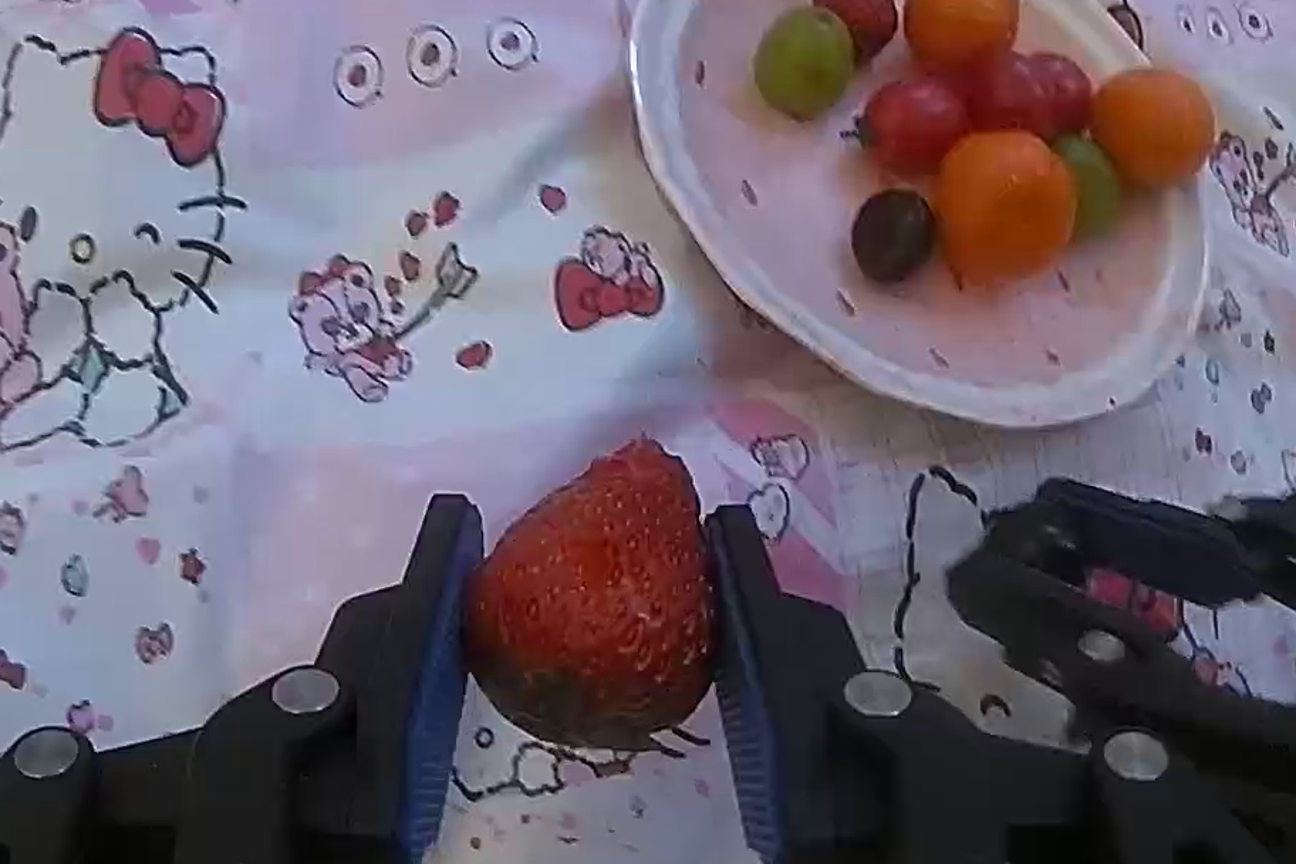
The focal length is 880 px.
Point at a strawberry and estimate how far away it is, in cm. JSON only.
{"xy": [591, 620], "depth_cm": 9.3}
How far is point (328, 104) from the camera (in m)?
0.234
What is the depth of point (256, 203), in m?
0.223
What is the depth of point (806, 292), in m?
0.231
